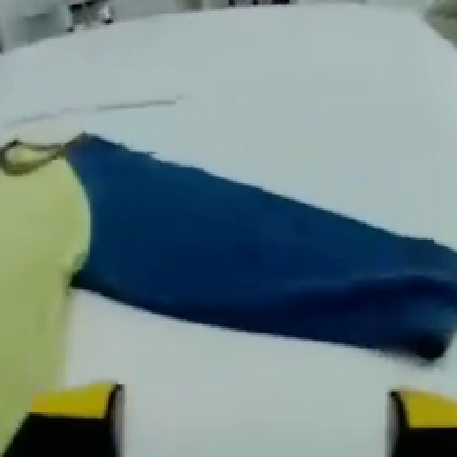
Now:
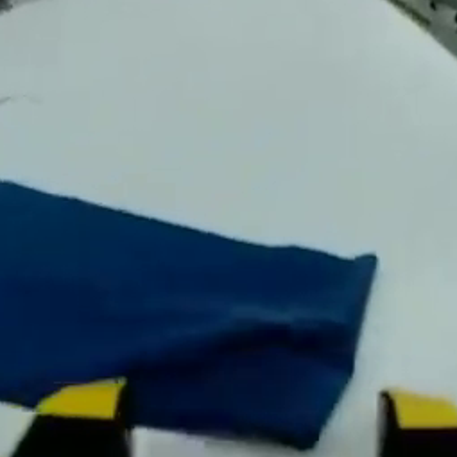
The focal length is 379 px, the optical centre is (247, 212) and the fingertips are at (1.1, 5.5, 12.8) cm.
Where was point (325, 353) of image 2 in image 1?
[441, 304]
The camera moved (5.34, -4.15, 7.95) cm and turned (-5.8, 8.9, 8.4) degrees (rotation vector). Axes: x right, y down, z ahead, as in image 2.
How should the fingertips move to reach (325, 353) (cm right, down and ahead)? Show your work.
In image 1: (441, 304)
Lens distortion: noticeable, but triangulation still works here
Without the rotation = (441, 304) rotated by (5.8, -8.9, -8.4) degrees = (377, 237)
Parallax in y = 237 − 353 = -116 px
Pixels from centre = 237 − 212 = 25 px
Depth = (focal length × move down − pixels from centre × move ahead) / parallax = (379 × (-4.15) − 25 × 7.95) / (-116) = (-1572.85 − 198.75) / (-116) = -1771.6 / (-116) = 15.3 cm
Right of the camera ≈ 3.3 cm
Down from the camera ≈ 6.1 cm
Offset = (right, down, depth) − fingertips = (3.3, 6.1, 15.3) − (1.1, 5.5, 12.8) = (2.2, 0.6, 2.5) cm
Is that point where the fingertips would close? no
